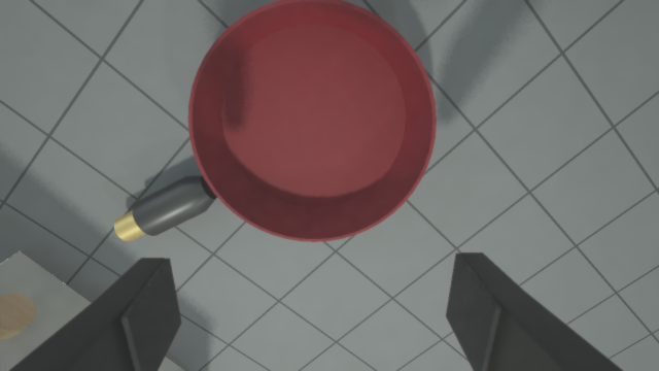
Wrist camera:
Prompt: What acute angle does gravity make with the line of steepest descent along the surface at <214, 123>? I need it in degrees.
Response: 25

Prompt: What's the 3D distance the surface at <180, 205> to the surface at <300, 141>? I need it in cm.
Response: 5

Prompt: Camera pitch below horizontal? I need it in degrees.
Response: 67

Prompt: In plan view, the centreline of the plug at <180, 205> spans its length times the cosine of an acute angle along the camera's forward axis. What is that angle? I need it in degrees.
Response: 67

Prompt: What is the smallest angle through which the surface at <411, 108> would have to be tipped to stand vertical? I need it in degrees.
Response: 26

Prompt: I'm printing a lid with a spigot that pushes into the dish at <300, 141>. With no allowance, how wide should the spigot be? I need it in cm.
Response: 8

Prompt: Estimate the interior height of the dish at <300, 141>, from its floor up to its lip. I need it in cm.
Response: 2

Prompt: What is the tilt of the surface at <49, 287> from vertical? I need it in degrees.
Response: 0

